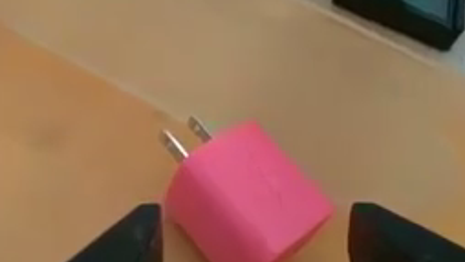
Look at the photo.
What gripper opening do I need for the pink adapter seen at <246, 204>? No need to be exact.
about 41 millimetres
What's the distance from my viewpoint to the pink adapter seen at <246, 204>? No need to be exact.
about 170 millimetres
